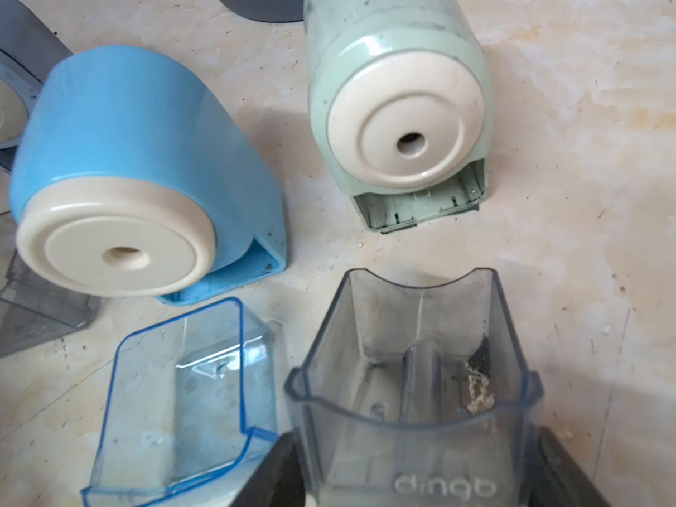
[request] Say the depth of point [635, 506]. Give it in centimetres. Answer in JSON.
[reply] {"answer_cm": 10.0}
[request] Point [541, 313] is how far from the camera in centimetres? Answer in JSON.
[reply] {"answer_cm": 13.3}
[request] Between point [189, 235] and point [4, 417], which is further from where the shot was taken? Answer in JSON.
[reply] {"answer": "point [4, 417]"}
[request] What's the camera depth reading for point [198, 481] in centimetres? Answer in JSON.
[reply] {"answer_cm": 14.1}
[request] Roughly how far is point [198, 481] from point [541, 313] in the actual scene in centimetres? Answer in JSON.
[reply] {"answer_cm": 13.5}
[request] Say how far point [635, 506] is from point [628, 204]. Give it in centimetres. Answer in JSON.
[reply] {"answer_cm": 10.6}
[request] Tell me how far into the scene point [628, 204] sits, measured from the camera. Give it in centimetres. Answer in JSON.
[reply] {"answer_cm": 13.9}
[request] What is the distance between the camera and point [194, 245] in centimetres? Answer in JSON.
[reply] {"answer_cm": 13.3}
